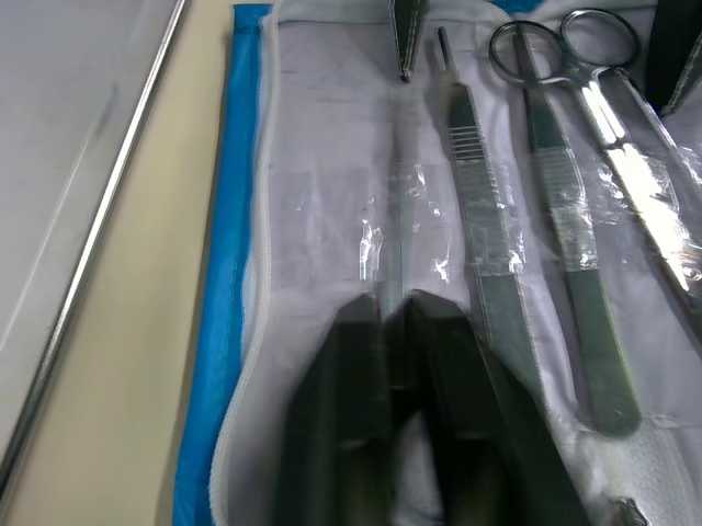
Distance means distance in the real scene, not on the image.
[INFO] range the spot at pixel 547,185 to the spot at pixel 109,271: 12.3 centimetres
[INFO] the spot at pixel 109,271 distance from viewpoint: 11.9 centimetres
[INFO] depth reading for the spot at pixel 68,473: 10.0 centimetres
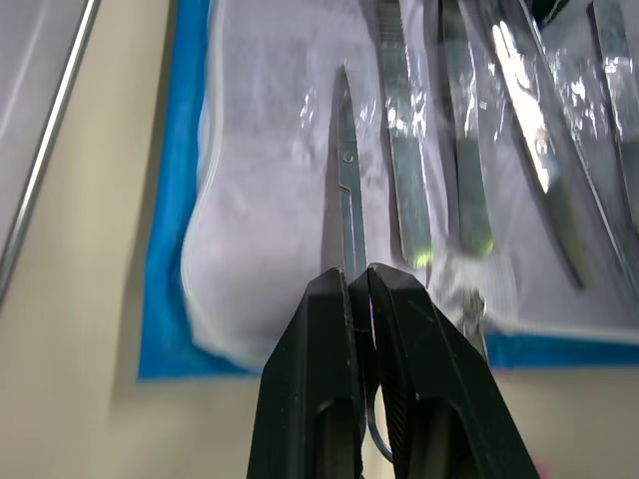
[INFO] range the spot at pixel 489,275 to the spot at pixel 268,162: 7.4 centimetres
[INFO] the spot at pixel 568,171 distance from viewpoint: 12.6 centimetres
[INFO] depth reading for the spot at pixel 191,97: 12.4 centimetres
